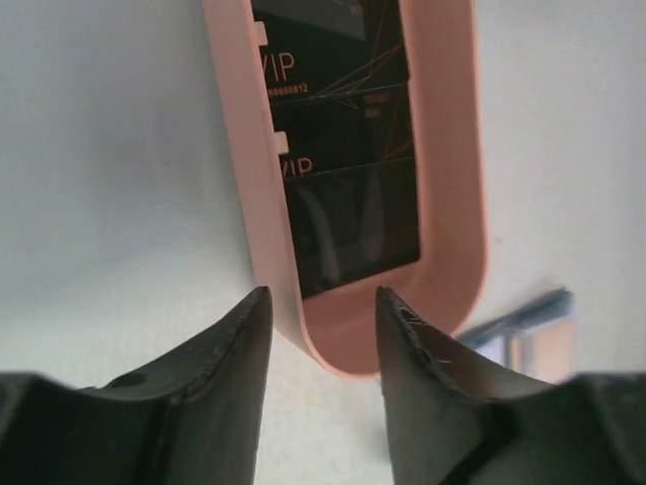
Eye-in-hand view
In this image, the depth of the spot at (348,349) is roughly 18.3 centimeters.
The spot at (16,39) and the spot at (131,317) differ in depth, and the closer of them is the spot at (16,39).
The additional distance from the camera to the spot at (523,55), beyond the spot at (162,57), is 10.4 centimeters.
